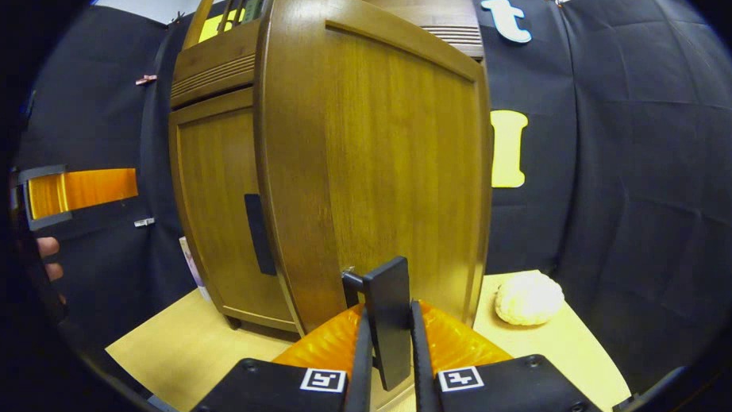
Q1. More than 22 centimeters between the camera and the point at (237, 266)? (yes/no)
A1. Yes

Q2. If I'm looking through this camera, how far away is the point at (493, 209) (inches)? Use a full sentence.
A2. Along the camera's viewing axis, the point at (493, 209) is 36.7 inches out.

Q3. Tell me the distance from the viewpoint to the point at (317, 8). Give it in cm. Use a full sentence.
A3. The range from the camera to the point at (317, 8) is 10.5 centimeters.

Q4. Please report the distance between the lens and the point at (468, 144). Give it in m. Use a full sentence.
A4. Looking through the camera, the point at (468, 144) is about 0.277 meters away.

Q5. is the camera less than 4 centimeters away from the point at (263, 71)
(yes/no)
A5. No

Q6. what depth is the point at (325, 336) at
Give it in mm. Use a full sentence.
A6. From where the picture was taken, the point at (325, 336) is about 108 millimeters away.

